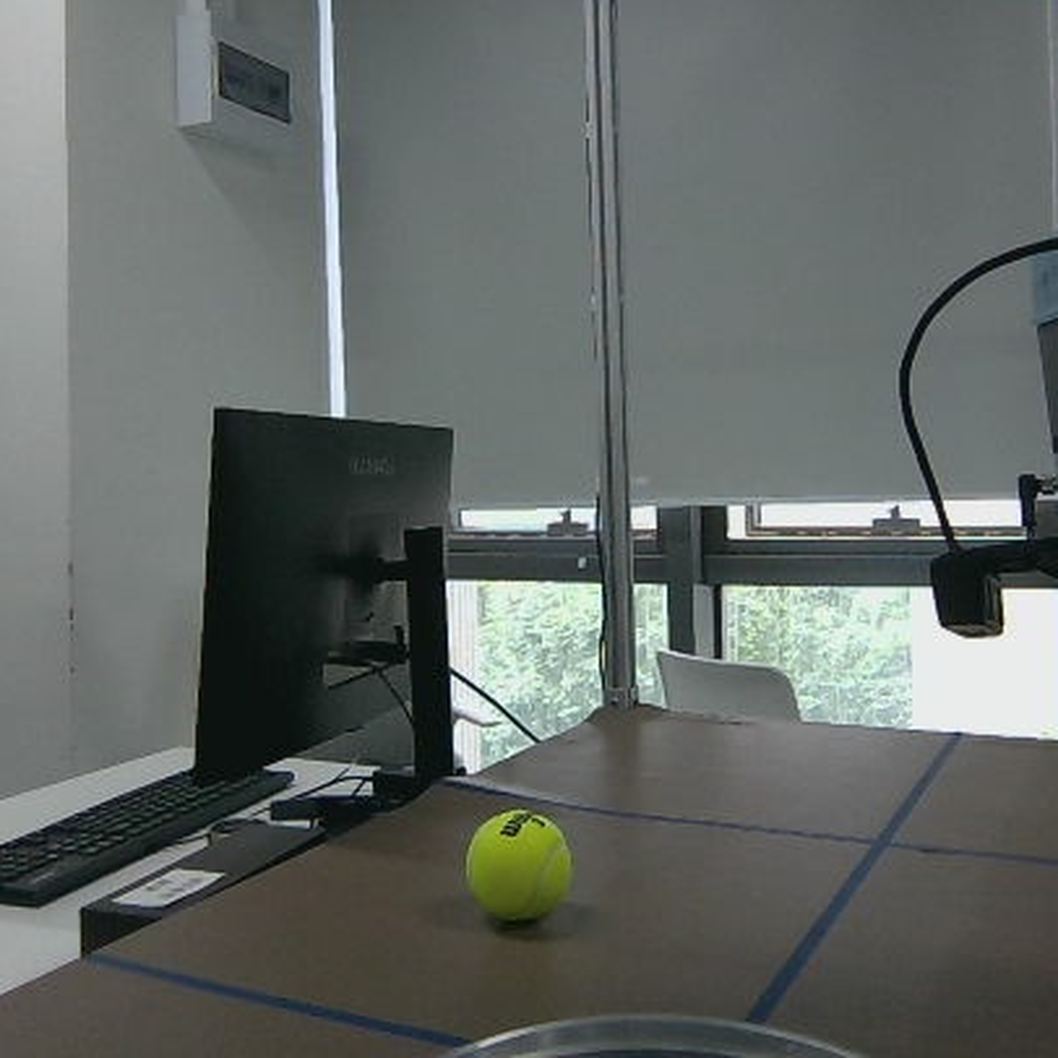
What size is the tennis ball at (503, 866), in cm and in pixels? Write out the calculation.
Physical span ≈ 6.6 cm
Edge pixels: (467, 866), (571, 866)
Span in pixels = 571 - 467 = 104 px
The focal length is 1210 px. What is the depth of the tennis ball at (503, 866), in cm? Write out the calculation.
Distance = focal length × physical span / span in pixels = 1210 × 6.6 / 104 = 76.8 cm
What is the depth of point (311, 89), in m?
3.020
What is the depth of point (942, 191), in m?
2.530
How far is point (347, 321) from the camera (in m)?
3.060
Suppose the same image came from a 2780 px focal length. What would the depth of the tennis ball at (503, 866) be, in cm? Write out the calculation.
Distance = focal length × physical span / span in pixels = 2780 × 6.6 / 104 = 176.4 cm
